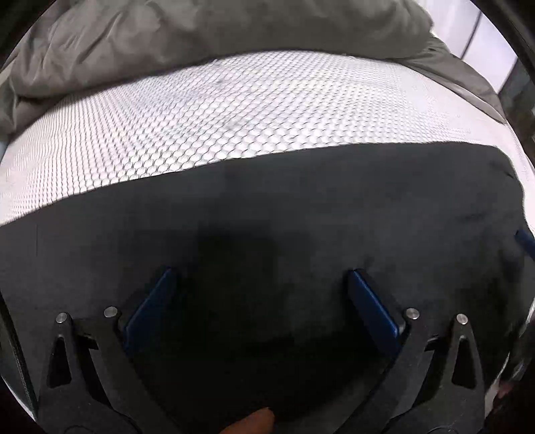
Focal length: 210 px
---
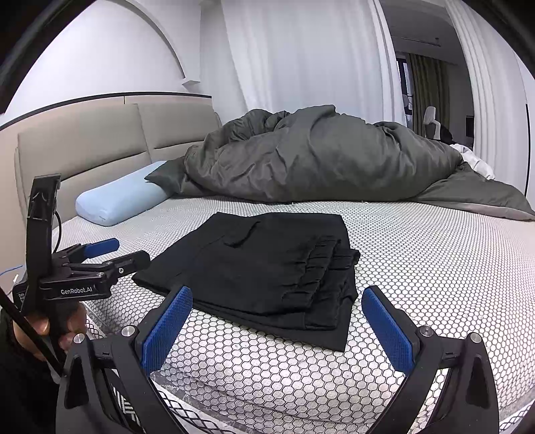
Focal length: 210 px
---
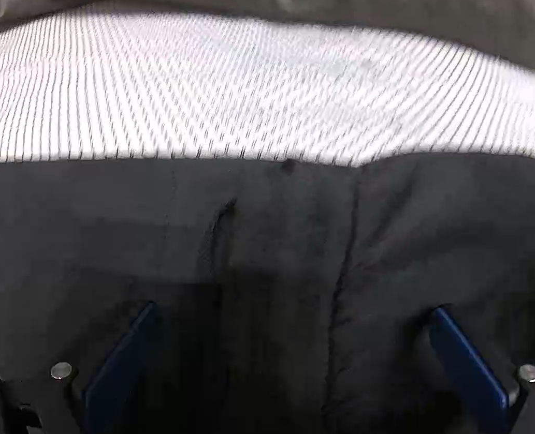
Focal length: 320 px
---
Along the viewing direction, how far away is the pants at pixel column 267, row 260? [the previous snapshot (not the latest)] 321 mm
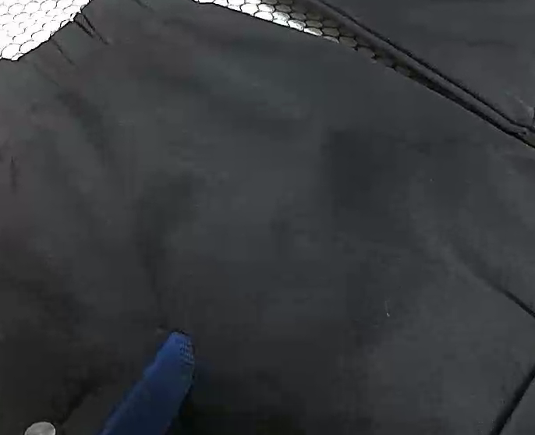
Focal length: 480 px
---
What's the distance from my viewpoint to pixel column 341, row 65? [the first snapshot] 264 mm
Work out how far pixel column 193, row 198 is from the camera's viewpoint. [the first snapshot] 151 mm
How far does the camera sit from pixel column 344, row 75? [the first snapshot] 249 mm
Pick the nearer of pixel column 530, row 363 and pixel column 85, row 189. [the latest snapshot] pixel column 530, row 363
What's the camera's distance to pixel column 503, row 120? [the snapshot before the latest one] 277 mm
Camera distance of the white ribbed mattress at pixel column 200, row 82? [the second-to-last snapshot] 272 mm
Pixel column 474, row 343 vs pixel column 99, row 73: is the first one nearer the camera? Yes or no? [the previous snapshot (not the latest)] yes
